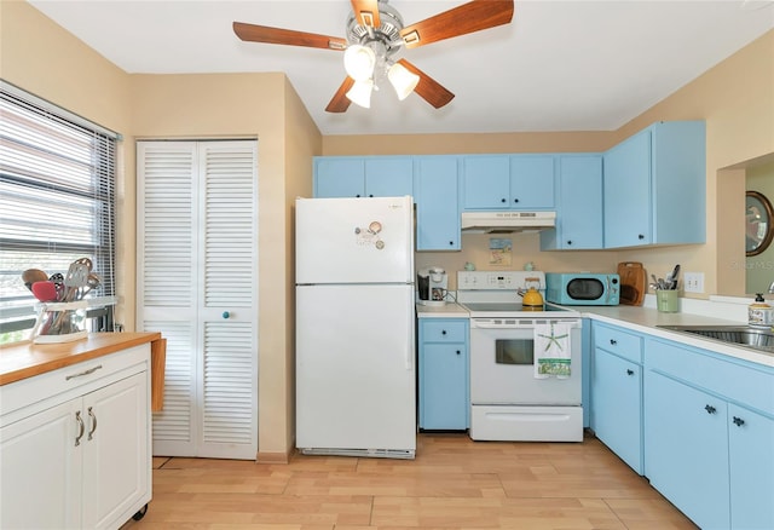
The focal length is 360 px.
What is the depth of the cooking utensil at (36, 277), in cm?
157.6
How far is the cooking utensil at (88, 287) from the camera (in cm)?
171.6
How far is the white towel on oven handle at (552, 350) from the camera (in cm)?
249.2
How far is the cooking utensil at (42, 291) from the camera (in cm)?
155.8
